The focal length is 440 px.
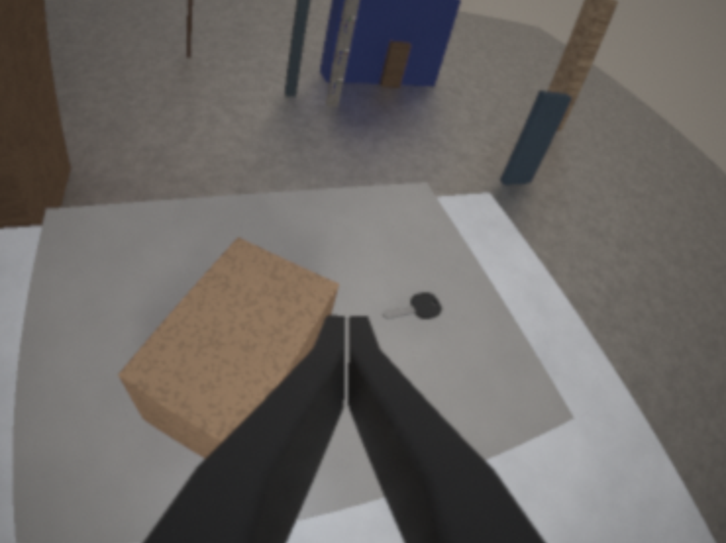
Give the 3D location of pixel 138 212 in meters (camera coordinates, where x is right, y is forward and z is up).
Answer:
(-0.197, 0.352, 0.046)

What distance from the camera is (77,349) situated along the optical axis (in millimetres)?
260

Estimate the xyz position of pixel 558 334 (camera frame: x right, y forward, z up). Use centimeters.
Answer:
(16.8, 36.0, -5.9)

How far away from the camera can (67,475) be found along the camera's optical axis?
0.206 metres

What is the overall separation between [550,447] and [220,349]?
0.769 ft

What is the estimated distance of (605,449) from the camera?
0.290 metres

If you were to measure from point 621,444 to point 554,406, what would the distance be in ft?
0.225

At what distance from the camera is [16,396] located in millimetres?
224

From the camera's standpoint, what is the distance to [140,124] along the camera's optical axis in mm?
1906

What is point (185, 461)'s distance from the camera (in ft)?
0.773

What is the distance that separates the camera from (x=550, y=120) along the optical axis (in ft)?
6.242

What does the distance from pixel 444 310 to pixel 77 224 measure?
12.55 inches

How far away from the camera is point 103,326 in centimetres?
27.7

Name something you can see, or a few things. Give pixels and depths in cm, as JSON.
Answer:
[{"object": "box", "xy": [226, 345], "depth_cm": 22.4}, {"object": "key", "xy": [418, 306], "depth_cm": 34.7}]

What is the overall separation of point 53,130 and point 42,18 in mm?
436
